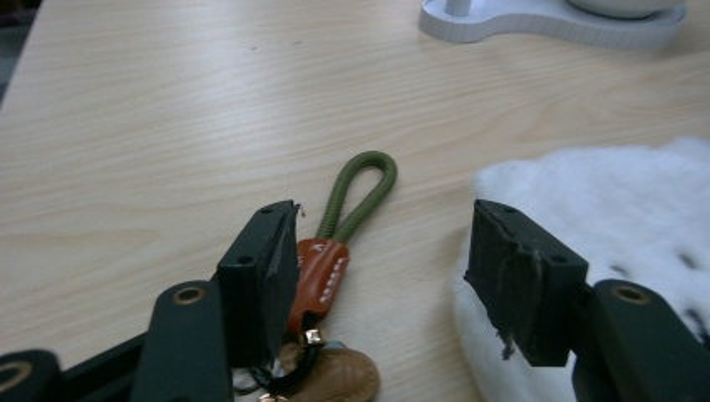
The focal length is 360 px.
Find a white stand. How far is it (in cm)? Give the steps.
Pixel: (553, 20)
Edges: (419, 19), (678, 26)
Size in pixels = √((678 − 419)² + (26 − 19)²) = 259 px
Physical size ≈ 21.6 cm
Distance = focal length × physical size / size in pixels = 360 × 21.6 / 259 = 30.0 cm
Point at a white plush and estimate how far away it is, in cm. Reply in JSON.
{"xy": [603, 201], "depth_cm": 14.8}
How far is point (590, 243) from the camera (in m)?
0.131
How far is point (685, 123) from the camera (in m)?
0.236
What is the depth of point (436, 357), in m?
0.131
